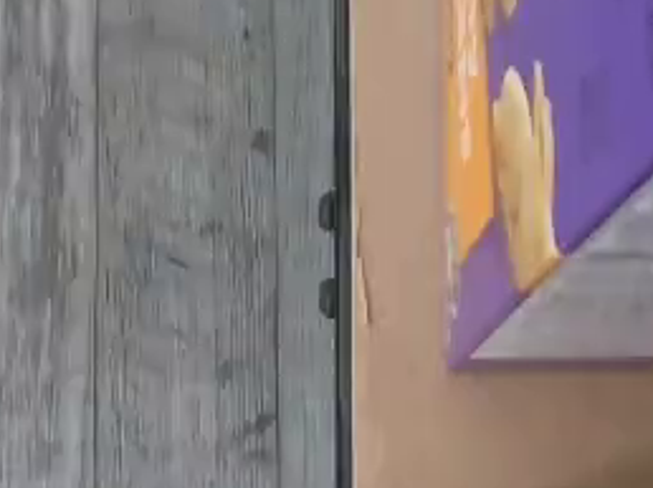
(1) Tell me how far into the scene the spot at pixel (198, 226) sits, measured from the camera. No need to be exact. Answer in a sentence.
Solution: From where the picture was taken, the spot at pixel (198, 226) is about 406 mm away.
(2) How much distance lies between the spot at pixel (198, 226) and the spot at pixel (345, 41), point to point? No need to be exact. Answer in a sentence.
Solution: The straight-line distance between the spot at pixel (198, 226) and the spot at pixel (345, 41) is 78 mm.
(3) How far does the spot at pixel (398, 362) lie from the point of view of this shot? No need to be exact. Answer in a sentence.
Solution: From the lens, the spot at pixel (398, 362) is about 333 mm away.
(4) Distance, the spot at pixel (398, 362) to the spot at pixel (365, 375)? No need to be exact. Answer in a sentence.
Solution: The distance separating the spot at pixel (398, 362) and the spot at pixel (365, 375) is roughly 8 mm.
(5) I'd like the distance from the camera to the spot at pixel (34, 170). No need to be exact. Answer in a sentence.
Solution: The spot at pixel (34, 170) appears at a camera distance of 407 mm.
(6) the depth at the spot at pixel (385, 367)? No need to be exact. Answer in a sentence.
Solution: Relative to the camera, the spot at pixel (385, 367) sits at a depth of 333 mm.
